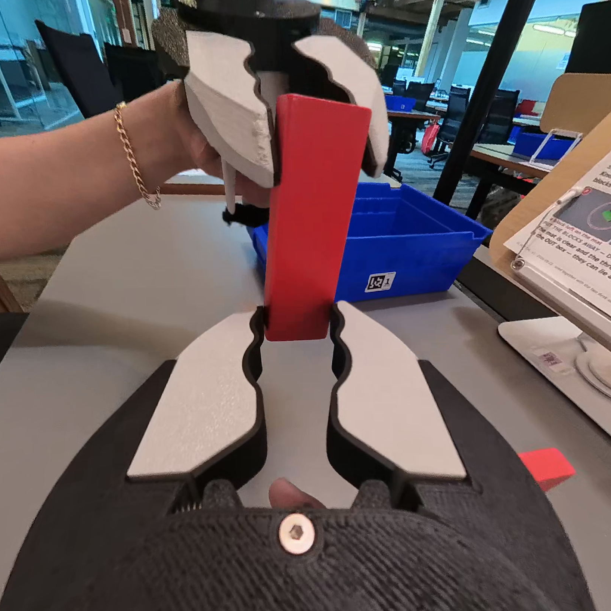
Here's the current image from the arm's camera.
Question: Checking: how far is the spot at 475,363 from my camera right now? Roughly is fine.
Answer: 36 cm.

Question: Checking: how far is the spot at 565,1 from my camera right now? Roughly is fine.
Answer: 535 cm.

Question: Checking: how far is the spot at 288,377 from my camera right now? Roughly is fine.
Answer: 30 cm.

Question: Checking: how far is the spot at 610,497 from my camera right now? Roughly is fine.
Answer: 24 cm.

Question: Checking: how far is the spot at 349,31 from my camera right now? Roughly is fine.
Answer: 16 cm.

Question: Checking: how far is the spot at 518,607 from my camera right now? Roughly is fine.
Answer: 4 cm.

